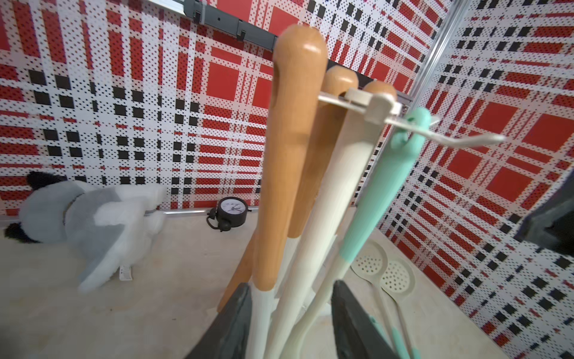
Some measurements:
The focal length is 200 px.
Seen from the camera, the spot at pixel (493, 312) lies at a depth of 57.2 cm.
Seen from the camera, the spot at pixel (99, 123) lies at a depth of 42.4 cm.
Seen from the camera, the spot at pixel (452, 105) lies at a depth of 67.3 cm.
Seen from the camera, the spot at pixel (492, 119) lies at a depth of 58.6 cm.
Seen from the camera, the spot at pixel (140, 143) lies at a depth of 47.6 cm.
Seen from the camera, the spot at pixel (131, 218) lies at a depth of 36.0 cm.
The actual distance between the spot at pixel (131, 218) and the spot at pixel (492, 119) is close to 93.0 cm.
